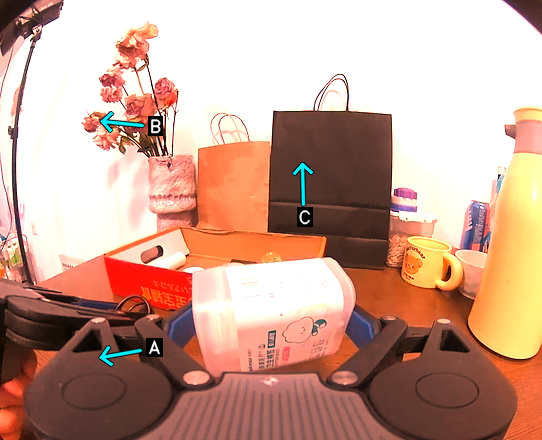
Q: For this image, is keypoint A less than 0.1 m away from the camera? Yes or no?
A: Yes.
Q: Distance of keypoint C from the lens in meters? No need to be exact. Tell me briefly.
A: Depth: 0.49 m.
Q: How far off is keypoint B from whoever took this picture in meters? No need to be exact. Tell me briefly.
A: Approximately 0.56 m.
